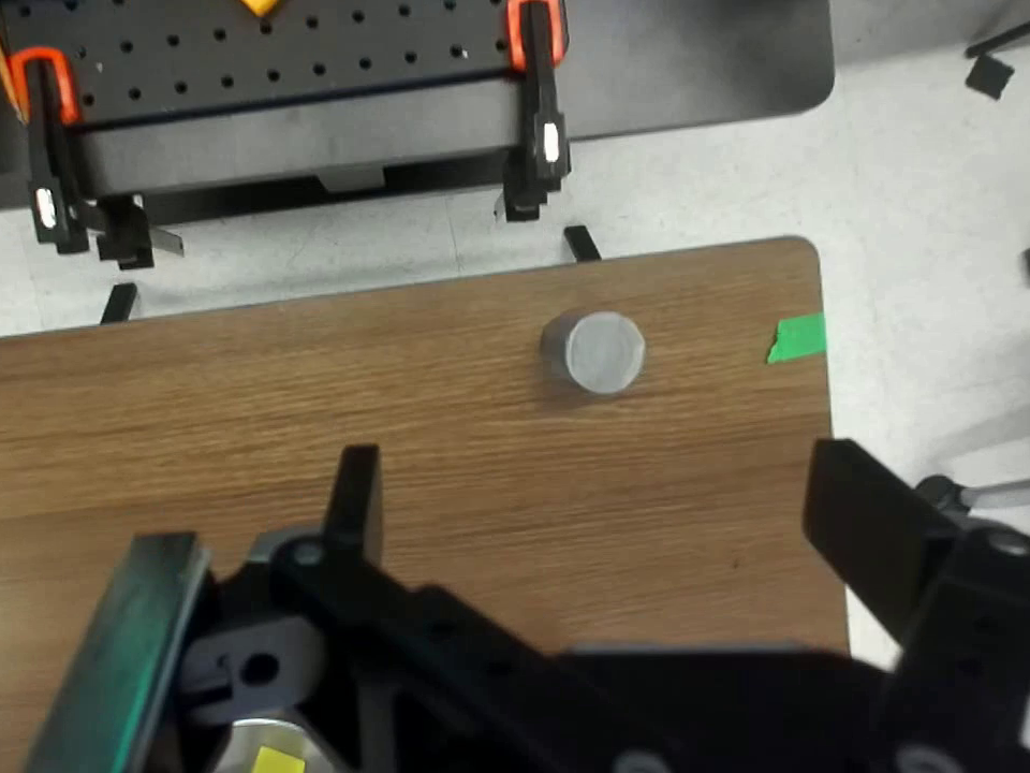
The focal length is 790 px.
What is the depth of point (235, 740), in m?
0.491
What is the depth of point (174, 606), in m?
0.100
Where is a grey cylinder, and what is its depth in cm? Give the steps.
Position in the image: (592, 345)
Edges: (592, 311), (592, 392)
Apparent size = 392 − 311 = 81 px
Real size ≈ 4.3 cm
Depth = focal length × real size ÷ apparent size = 790 × 4.3 ÷ 81 = 41.9 cm
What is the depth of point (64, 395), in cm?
46.6
